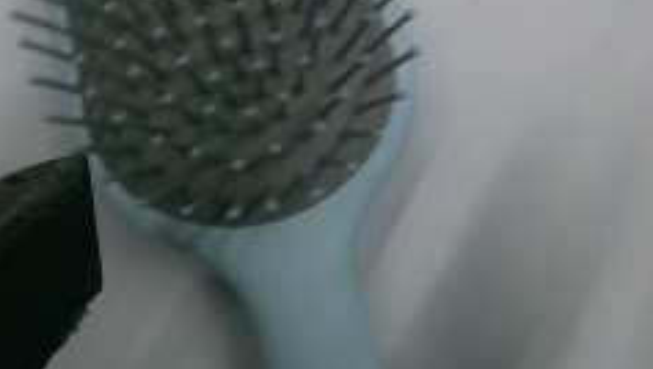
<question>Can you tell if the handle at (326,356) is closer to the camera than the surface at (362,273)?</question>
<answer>Yes</answer>
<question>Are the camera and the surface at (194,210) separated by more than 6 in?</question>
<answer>No</answer>
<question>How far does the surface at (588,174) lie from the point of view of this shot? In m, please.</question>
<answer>Approximately 0.134 m</answer>
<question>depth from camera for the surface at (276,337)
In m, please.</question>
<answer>Approximately 0.111 m</answer>
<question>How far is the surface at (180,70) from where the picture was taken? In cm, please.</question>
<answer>Approximately 11.2 cm</answer>
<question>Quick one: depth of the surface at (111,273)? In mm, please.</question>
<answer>Approximately 131 mm</answer>
